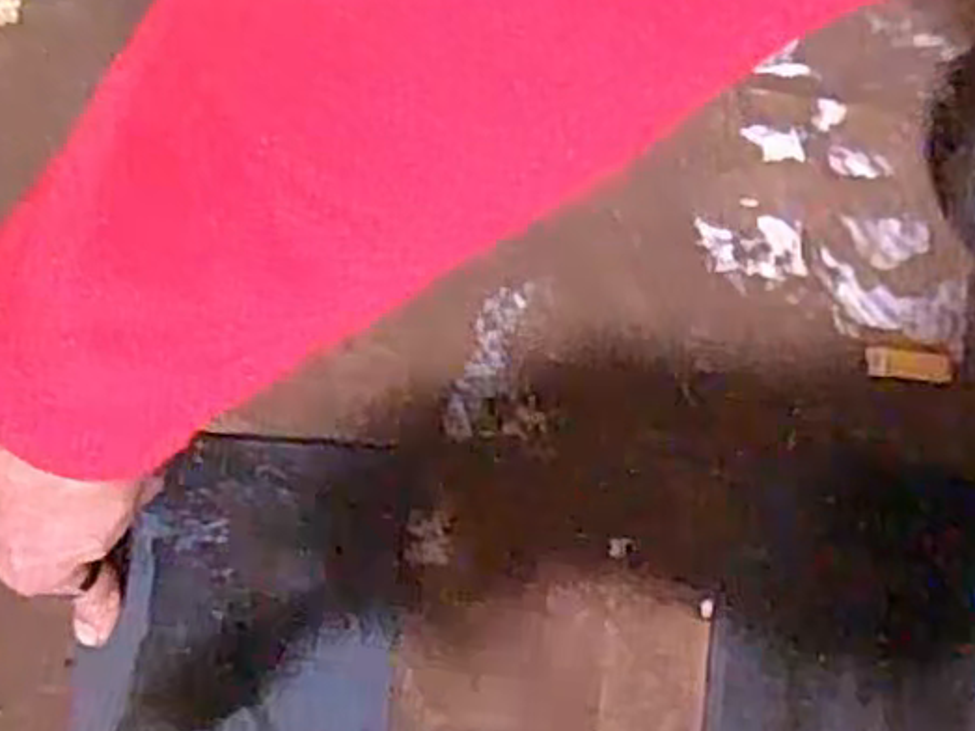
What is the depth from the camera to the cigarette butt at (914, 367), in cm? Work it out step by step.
Edge pixels: (864, 359), (953, 369)
True size parallel to the image plane ≈ 3.6 cm
Size in the image = √((953 - 864)² + (369 - 359)²) = 90 px
Focal length ≈ 1220 px
Distance from the camera = focal length · true size / size in the image = 1220 · 3.6 / 90 = 48.8 cm
